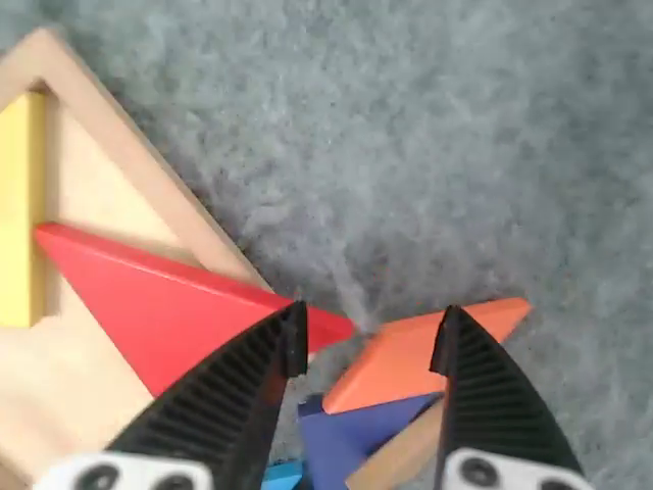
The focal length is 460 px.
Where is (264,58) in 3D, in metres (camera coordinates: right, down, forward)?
(-0.017, -0.053, 0.137)

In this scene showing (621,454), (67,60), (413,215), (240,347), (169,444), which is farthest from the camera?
(621,454)

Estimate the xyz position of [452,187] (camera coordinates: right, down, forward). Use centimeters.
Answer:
(4.2, -1.7, 14.9)

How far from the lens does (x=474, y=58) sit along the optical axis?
0.14m

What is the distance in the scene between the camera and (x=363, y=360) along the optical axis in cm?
15.2

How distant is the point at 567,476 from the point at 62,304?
14.1 centimetres

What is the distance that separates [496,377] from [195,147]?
103 millimetres

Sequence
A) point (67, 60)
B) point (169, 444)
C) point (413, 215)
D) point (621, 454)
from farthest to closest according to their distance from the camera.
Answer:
point (621, 454) → point (413, 215) → point (67, 60) → point (169, 444)

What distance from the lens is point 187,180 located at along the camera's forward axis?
0.14 meters

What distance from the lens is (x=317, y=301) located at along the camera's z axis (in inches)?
6.11

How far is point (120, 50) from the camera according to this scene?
13.3cm

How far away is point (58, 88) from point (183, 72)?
0.109ft

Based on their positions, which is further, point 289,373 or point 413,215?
point 413,215

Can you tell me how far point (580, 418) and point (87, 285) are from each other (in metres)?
0.18

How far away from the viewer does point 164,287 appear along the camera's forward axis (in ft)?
0.45

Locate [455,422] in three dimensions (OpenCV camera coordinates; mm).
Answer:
(24, 33, 84)

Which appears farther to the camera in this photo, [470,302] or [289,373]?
[470,302]

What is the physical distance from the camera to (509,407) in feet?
0.29

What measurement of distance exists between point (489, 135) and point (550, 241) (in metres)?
0.04

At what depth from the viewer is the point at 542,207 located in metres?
0.15

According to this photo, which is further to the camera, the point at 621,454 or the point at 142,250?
the point at 621,454

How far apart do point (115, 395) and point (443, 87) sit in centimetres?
14.4

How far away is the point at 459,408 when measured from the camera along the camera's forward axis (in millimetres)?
88
